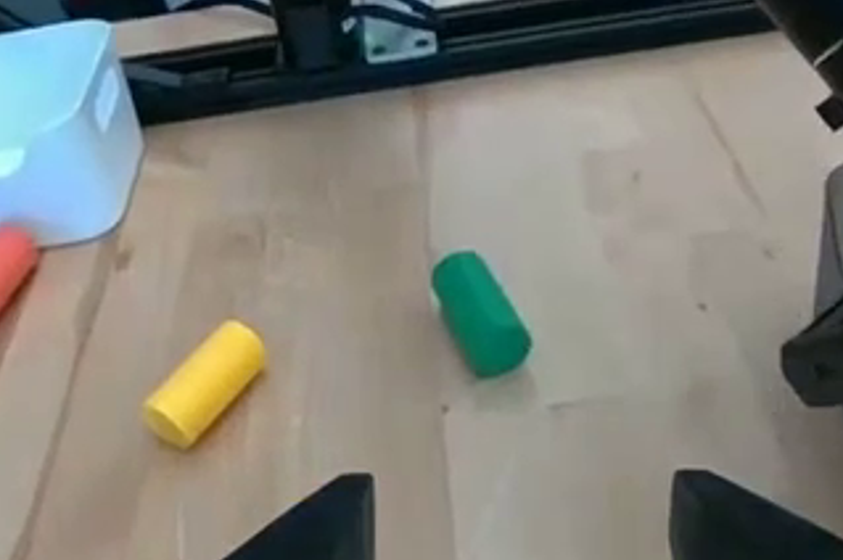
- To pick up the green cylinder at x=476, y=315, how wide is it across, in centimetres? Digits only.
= 3.4
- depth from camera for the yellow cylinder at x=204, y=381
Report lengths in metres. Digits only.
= 0.397
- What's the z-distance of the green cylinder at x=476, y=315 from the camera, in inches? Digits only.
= 15.8
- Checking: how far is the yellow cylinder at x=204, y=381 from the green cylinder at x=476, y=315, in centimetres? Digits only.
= 13.0
